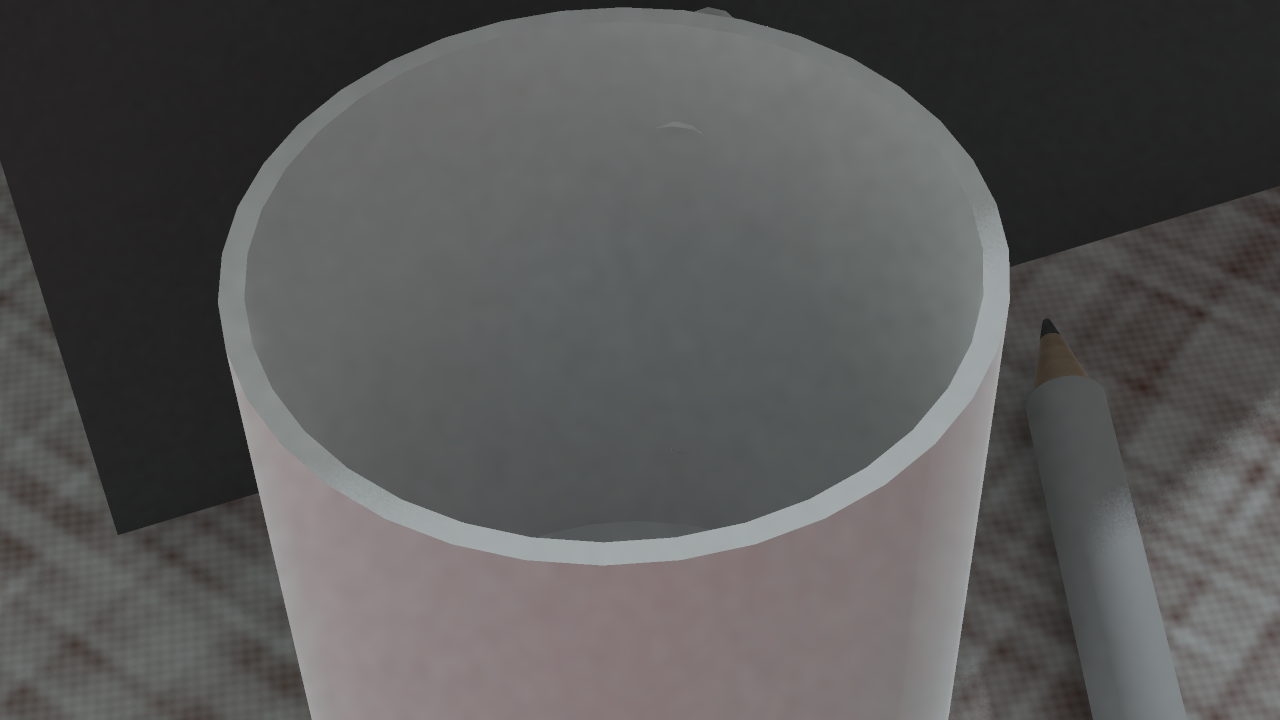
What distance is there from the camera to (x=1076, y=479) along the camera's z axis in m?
0.352

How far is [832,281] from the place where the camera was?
0.303 metres

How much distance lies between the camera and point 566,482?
1.148 feet

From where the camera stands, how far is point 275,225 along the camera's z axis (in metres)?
0.266

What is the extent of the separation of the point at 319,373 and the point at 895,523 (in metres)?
0.090

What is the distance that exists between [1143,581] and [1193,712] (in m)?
0.021

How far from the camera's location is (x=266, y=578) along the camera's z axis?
0.358 metres

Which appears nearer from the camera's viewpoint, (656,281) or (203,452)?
(656,281)

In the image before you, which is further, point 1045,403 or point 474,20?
point 1045,403

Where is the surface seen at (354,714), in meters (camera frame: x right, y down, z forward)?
(-0.035, 0.044, 0.268)

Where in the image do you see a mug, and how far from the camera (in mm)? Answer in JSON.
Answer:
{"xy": [620, 378], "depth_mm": 334}

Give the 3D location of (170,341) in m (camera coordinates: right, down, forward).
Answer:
(-0.073, -0.003, 0.339)

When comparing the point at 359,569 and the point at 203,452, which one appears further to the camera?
the point at 203,452

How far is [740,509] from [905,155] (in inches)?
3.68

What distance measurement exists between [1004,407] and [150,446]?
14.5 centimetres

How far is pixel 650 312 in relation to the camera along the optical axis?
1.060ft

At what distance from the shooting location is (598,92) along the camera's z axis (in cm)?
29.2

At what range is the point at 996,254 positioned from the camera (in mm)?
253
